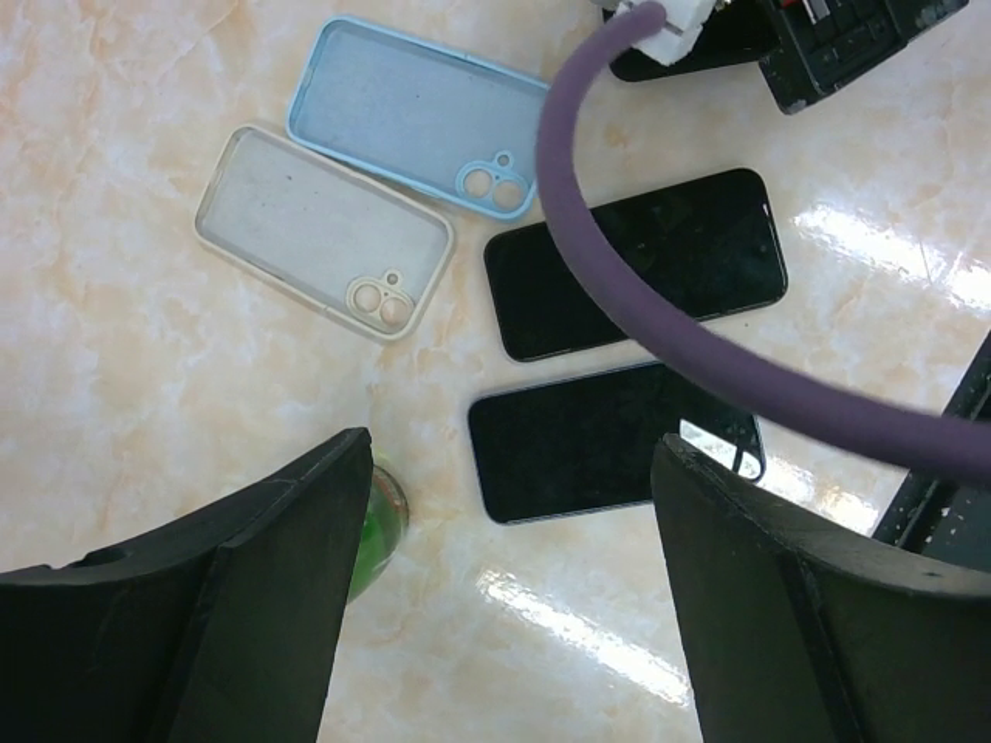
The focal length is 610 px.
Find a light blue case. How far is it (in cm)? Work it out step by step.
Position in the image: (414, 112)
Opposite edges: (401, 181), (447, 50)
Span in pixels = √((447 − 401)² + (181 − 50)²) = 139 px
True span ≈ 7.7 cm
Distance = focal length × true span / span in pixels = 610 × 7.7 / 139 = 33.8 cm
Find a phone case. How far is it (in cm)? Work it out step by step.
Position in the image: (307, 223)
Opposite edges: (292, 293), (352, 172)
Span in pixels = √((352 − 292)² + (293 − 172)²) = 135 px
True span ≈ 7.7 cm
Distance = focal length × true span / span in pixels = 610 × 7.7 / 135 = 34.8 cm
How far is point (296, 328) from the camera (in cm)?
35.4
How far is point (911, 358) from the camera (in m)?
0.297
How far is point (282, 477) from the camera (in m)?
0.110
